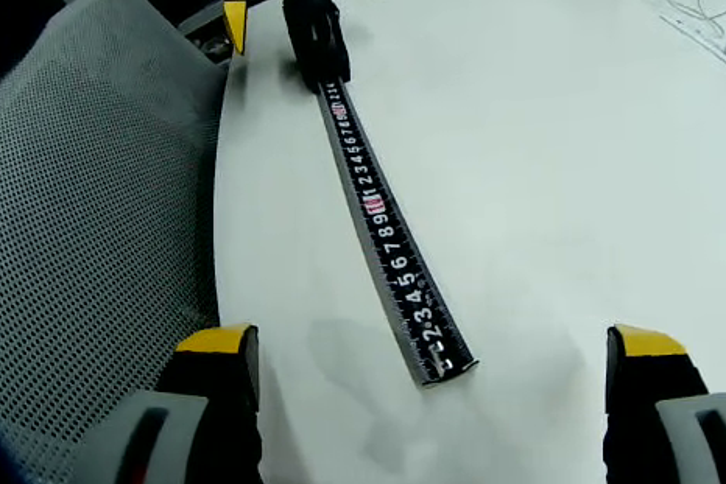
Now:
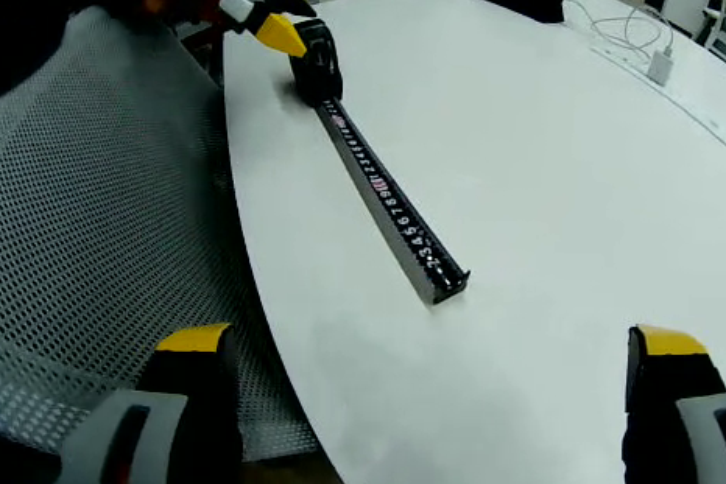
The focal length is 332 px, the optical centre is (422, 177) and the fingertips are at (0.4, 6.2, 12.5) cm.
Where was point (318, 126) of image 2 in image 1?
[316, 115]
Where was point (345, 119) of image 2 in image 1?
[347, 107]
